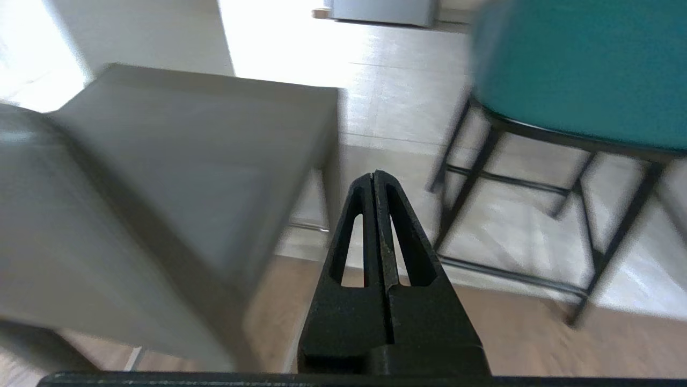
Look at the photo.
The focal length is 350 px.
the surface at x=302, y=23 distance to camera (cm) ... 222
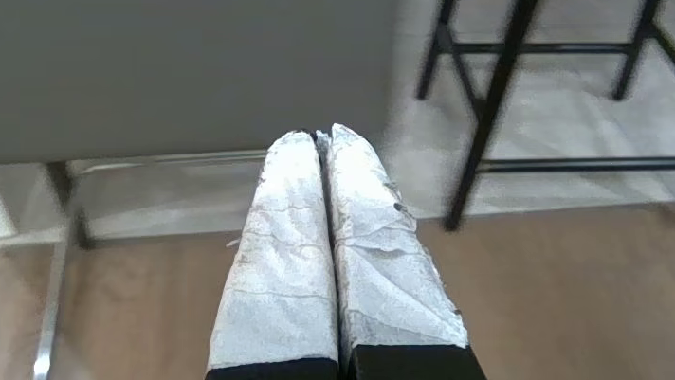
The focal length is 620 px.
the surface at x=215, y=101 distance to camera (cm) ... 31
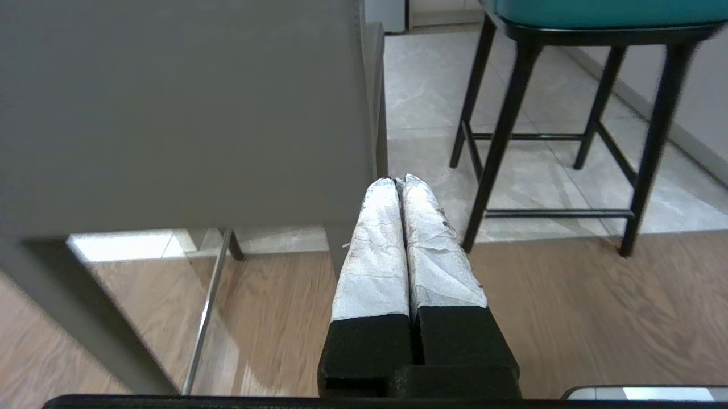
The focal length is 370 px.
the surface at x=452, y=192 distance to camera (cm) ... 114
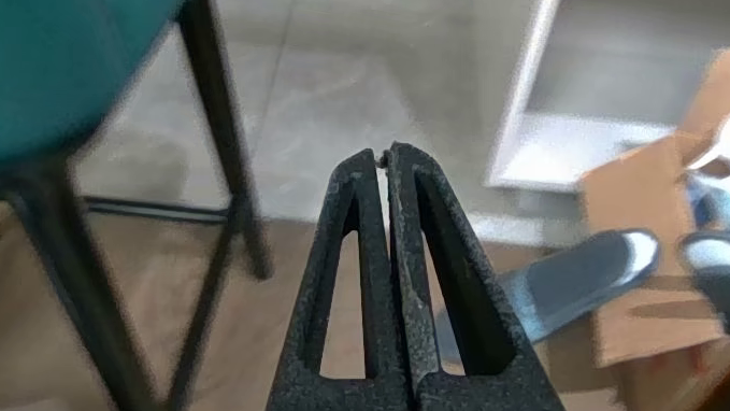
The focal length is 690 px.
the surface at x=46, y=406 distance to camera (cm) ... 80
